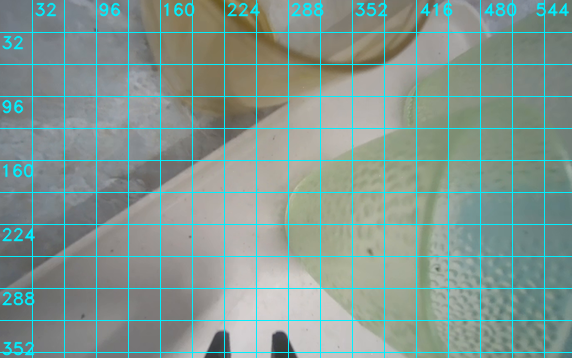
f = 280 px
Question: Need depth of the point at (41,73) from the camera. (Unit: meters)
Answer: 0.092

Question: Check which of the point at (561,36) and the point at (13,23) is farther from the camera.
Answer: point at (561,36)

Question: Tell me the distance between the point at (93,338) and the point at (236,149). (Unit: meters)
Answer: 0.087

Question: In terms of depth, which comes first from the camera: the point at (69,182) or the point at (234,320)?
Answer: point at (69,182)

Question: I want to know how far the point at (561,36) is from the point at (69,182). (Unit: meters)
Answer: 0.184

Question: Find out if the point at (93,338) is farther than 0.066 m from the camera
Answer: yes

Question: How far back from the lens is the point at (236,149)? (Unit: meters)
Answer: 0.120

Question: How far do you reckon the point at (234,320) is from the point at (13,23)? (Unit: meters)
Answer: 0.136

